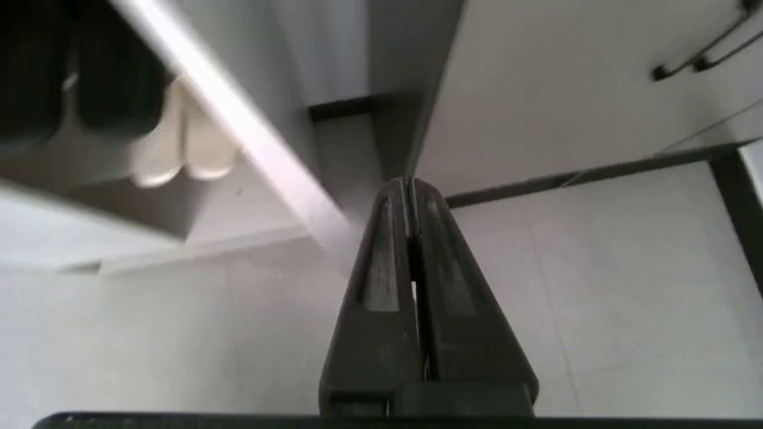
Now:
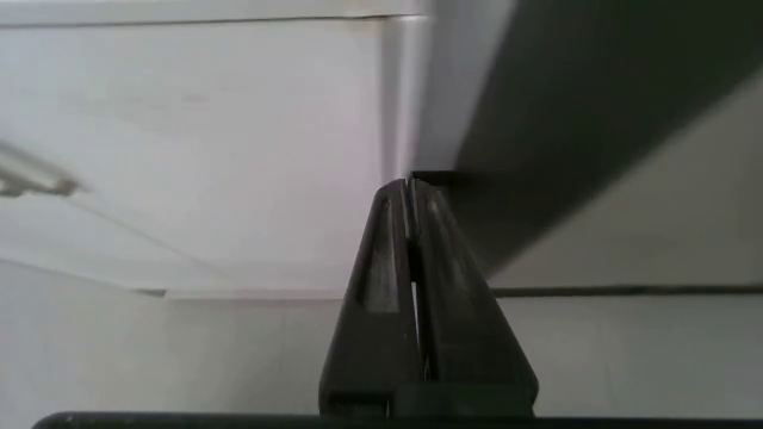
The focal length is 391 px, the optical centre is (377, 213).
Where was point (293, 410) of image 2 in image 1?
[250, 356]
